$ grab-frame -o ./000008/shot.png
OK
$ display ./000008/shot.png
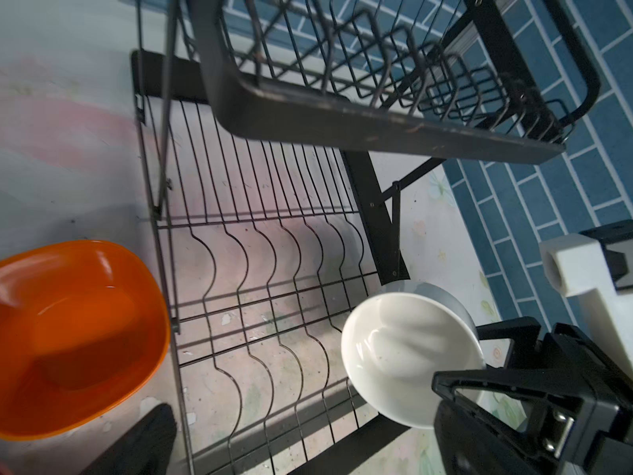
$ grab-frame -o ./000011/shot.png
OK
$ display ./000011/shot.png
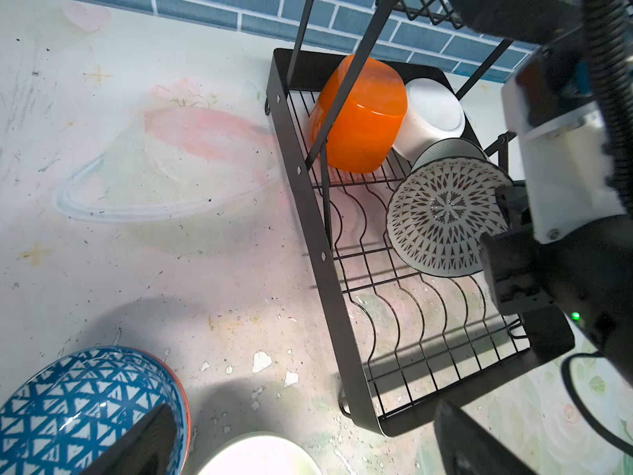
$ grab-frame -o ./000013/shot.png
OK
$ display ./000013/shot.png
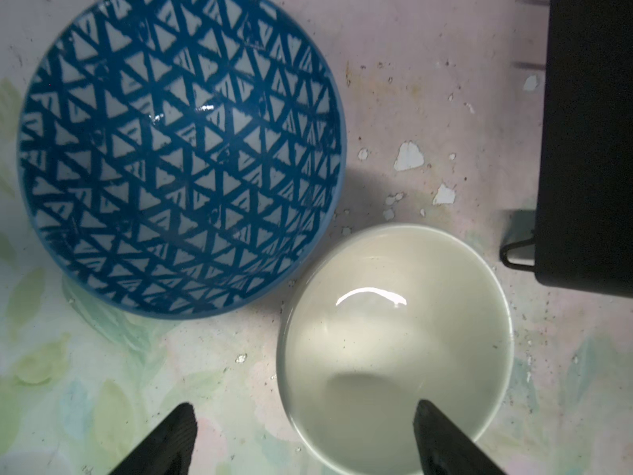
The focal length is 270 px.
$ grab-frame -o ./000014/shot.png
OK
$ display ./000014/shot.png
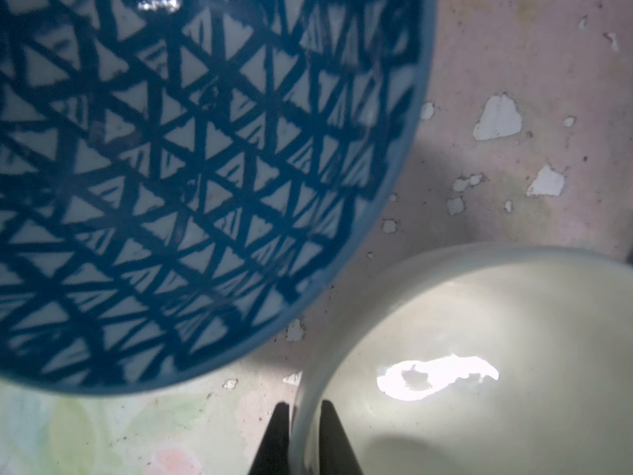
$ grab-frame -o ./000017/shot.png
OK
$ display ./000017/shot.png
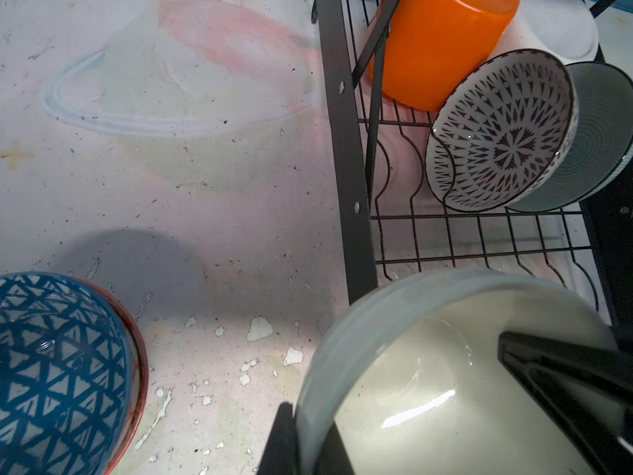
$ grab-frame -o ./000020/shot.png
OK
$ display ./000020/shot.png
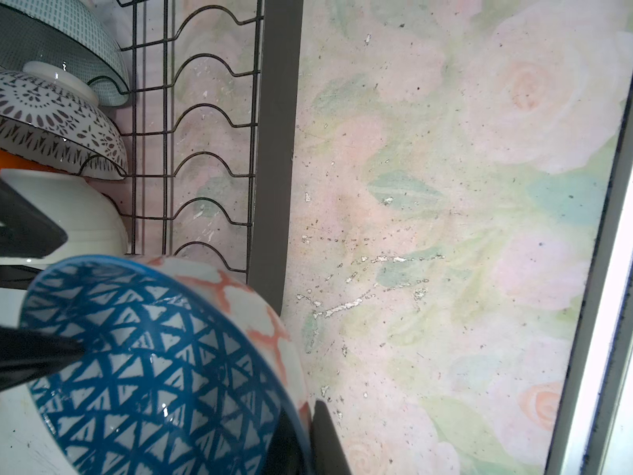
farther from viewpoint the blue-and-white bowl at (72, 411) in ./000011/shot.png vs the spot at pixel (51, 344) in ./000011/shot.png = spot at pixel (51, 344) in ./000011/shot.png
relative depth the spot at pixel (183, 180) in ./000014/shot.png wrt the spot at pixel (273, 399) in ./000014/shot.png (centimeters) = -3.6
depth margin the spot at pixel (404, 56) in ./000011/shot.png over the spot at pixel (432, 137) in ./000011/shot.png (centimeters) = 22.0
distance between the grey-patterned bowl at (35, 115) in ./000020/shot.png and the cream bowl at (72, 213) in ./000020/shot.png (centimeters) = 6.6
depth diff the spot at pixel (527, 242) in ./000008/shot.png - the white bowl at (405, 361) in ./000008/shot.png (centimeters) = 30.7
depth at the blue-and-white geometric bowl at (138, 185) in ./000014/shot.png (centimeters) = 8.9
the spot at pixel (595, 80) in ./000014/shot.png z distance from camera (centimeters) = 12.3
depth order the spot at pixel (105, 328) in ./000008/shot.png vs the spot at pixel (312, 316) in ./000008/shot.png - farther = spot at pixel (312, 316) in ./000008/shot.png
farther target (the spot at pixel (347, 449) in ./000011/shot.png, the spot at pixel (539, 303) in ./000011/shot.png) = spot at pixel (347, 449) in ./000011/shot.png
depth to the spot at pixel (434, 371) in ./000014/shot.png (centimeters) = 12.4
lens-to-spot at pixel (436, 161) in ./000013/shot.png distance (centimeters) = 18.8
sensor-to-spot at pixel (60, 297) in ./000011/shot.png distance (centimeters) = 22.8
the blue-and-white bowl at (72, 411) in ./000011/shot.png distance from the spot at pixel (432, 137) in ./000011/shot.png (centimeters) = 42.4
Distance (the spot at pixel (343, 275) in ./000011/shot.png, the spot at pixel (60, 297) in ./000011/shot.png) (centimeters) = 28.1
